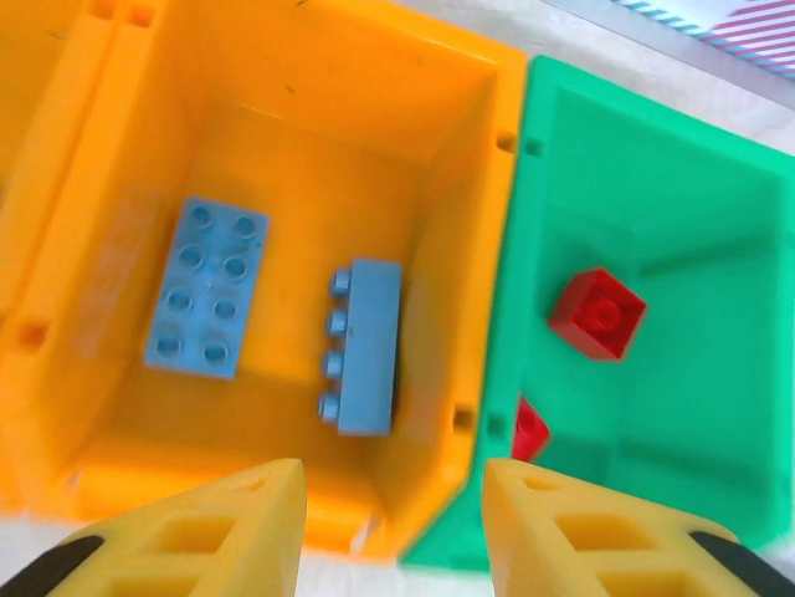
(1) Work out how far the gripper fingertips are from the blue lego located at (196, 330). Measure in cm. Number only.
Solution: 11.0
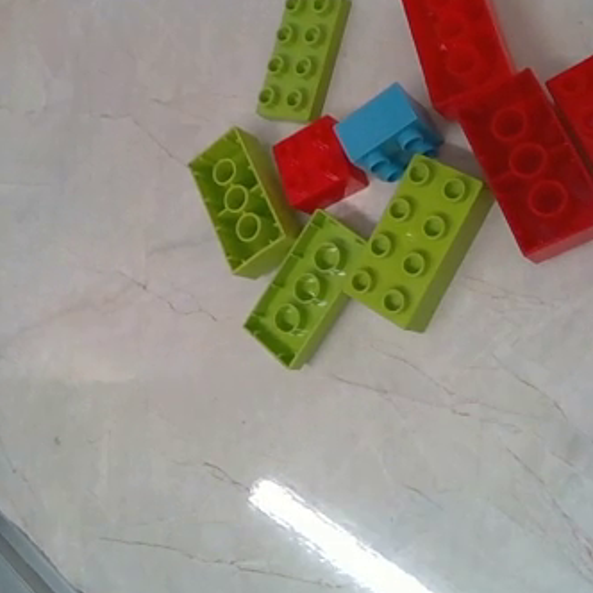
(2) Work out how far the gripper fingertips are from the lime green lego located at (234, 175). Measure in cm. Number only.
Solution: 23.8
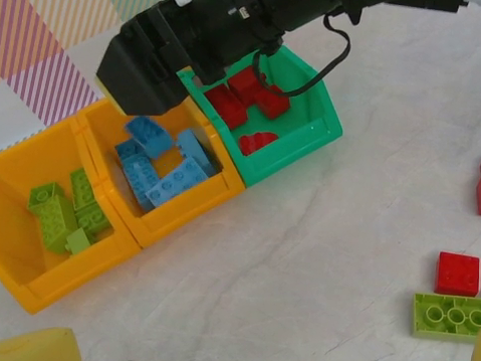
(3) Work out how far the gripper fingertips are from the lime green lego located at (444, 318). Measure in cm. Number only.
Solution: 26.4
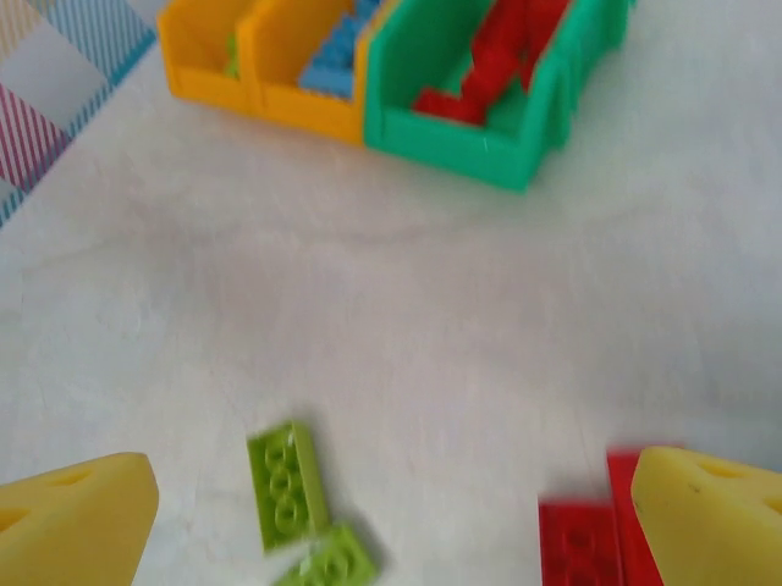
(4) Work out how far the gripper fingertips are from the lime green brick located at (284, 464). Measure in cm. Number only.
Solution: 19.1
